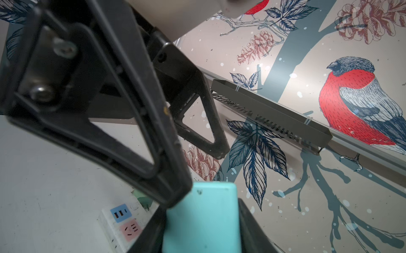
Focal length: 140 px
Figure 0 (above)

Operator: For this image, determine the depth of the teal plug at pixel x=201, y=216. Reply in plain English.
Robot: The camera is 7.5 cm from the teal plug at pixel x=201, y=216.
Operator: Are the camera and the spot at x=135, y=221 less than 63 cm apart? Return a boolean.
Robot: True
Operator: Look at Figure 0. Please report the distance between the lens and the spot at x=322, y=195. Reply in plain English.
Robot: 49.4 cm, roughly.
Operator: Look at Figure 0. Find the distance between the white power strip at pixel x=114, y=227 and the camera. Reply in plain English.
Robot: 27.7 cm, roughly.
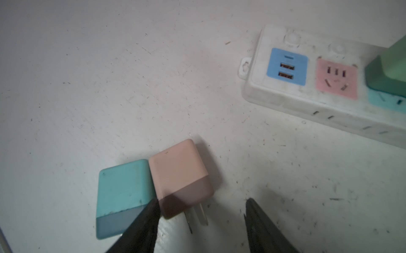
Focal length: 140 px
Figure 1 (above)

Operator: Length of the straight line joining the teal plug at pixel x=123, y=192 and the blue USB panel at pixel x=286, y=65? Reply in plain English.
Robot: Roughly 17.2 cm.
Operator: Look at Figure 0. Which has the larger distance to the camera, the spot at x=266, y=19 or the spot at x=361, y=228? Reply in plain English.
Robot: the spot at x=266, y=19
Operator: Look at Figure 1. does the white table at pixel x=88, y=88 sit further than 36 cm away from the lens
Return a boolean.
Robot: False
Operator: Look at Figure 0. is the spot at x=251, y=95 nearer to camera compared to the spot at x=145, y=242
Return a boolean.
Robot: False
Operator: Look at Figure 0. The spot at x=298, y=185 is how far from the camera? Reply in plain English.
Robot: About 52.8 cm.
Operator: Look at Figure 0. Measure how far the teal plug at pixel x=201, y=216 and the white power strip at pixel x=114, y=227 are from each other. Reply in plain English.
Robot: I get 30.1 cm.
